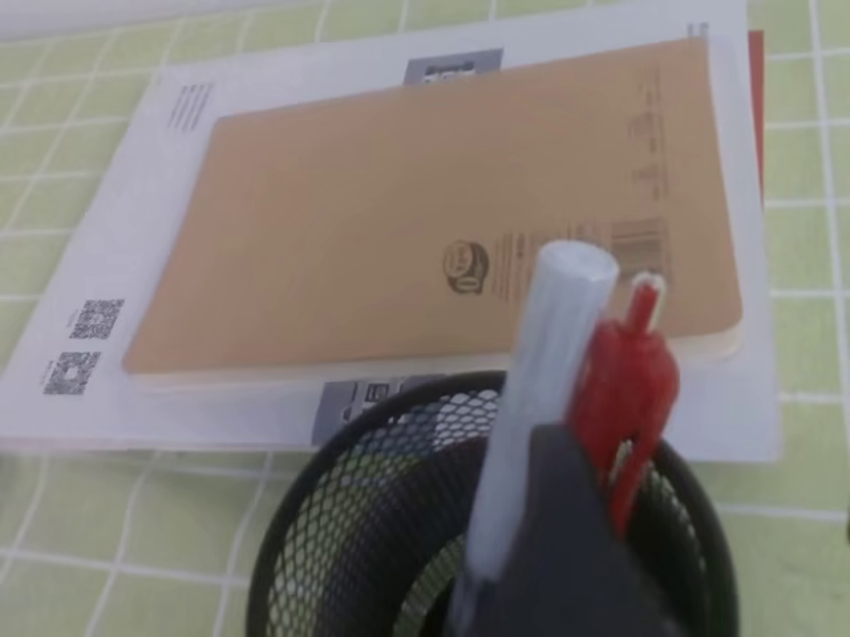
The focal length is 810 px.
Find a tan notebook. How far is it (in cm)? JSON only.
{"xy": [369, 226], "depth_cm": 30.8}
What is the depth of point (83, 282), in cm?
35.4
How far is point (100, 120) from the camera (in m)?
0.45
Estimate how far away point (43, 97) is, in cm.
48.4
